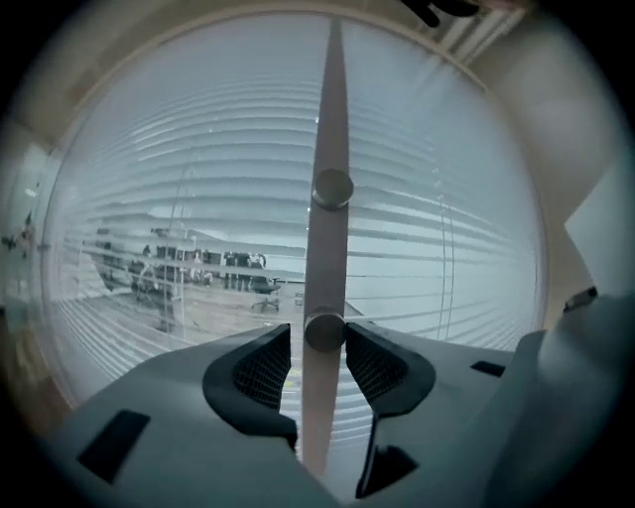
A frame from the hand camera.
If I'm looking through this camera, how far away is point 454,203?
=> Approximately 18 centimetres.
Which of point 269,116 and point 448,185 is the camera farther from?
=> point 448,185
How far is point 414,131 from where the picture was taken?
=> Roughly 17 centimetres from the viewpoint.
Give me the depth of point 363,144.
=> Looks like 15 centimetres.
Compute the depth of point 377,121 in camera coordinates.
=> It's roughly 16 centimetres from the lens.
How much distance lies between point 269,116 and point 414,131, point to point?
=> Close to 21 centimetres.
Work out how far point 363,144 is from point 377,121.
=> Best guess: 5 centimetres.
